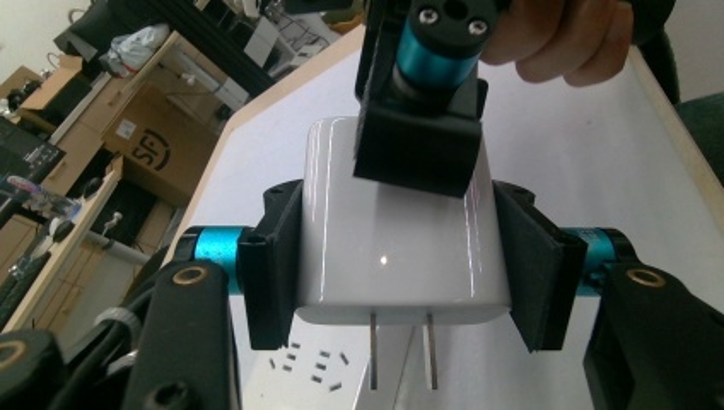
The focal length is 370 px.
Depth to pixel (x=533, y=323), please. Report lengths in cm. 8 cm
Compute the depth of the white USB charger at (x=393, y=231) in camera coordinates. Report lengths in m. 0.09 m
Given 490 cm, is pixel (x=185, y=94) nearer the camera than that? yes
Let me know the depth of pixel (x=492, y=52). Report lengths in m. 0.14 m
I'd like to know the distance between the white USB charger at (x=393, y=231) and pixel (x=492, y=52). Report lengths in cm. 9 cm
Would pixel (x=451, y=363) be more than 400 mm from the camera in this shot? no
